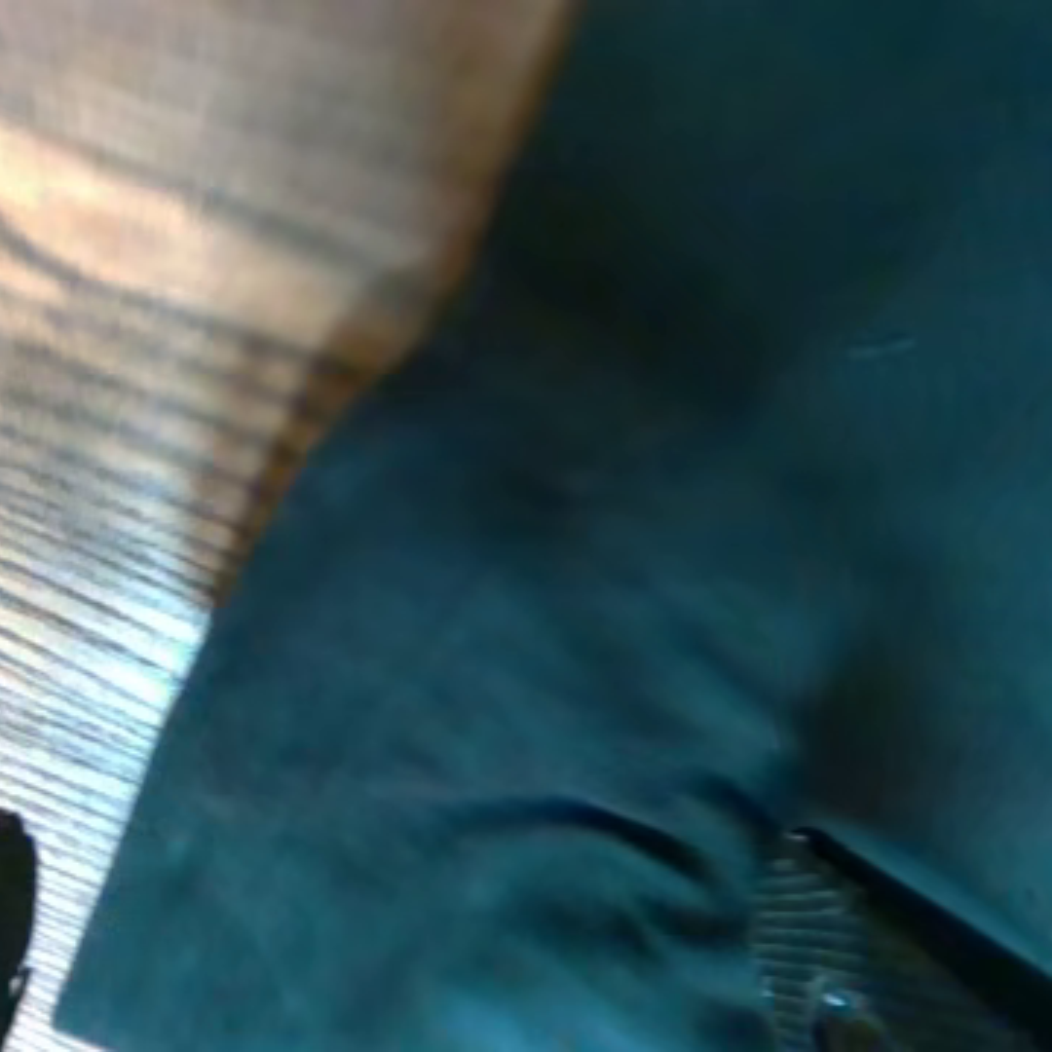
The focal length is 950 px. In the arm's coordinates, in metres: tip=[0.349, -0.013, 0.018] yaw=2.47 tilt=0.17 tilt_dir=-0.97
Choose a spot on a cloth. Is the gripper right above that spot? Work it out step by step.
Cloth: at (813, 524)
Spot straight below the gripper: (429, 722)
Offset right in the picture ≈ 0.040 m
Offset up in the picture ≈ 0.030 m
Picture right, in the arm's axes = (cos(yaw), sin(yaw)) = (cos(2.47), sin(2.47)) = (-0.783, 0.622)
Picture up, in the arm's axes = (-sin(yaw), cos(yaw)) = (-0.622, -0.783)
Move = offset right · picture right + offset up · picture up = 0.040 · (-0.783, 0.622) + 0.030 · (-0.622, -0.783) = (-0.050, 0.001) m
New position = tip + move = (0.349, -0.013) + (-0.050, 0.001) = (0.299, -0.012) m
Distance to move = √((-0.050)² + 0.001²) = 0.050 m
Lined up (within 0.02 m)? 0.050 ≥ 0.02, so no
